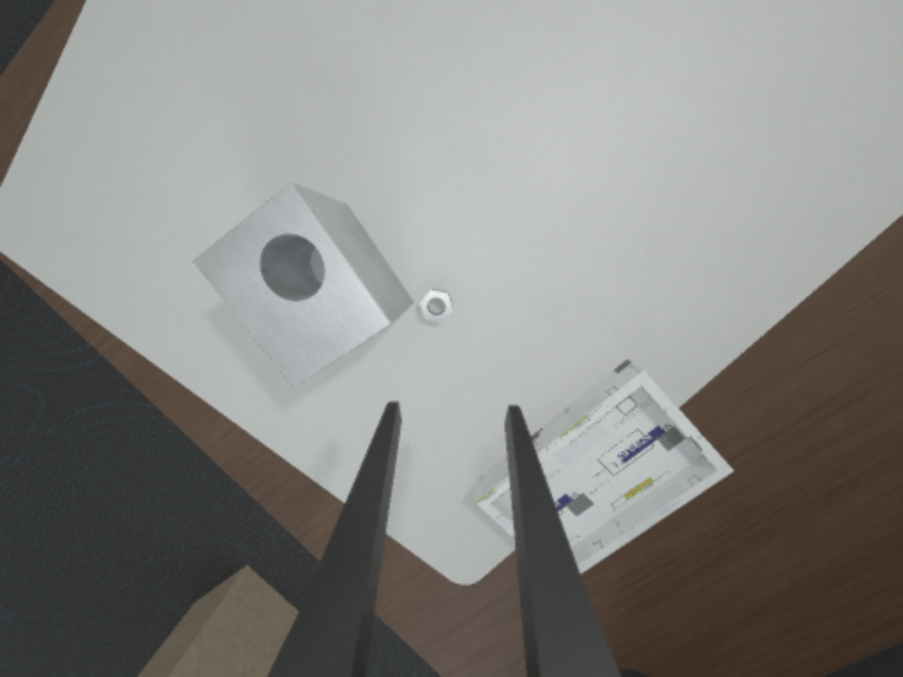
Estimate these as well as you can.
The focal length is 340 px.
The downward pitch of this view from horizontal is 76°.
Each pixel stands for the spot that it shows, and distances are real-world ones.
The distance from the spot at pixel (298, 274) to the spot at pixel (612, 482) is 255 millimeters.
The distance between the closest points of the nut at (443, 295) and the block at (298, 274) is 5 millimeters.
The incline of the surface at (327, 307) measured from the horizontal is 0°.
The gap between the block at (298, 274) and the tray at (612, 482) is 129 millimeters.
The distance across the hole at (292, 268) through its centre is 31 millimeters.
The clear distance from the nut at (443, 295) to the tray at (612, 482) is 107 millimeters.
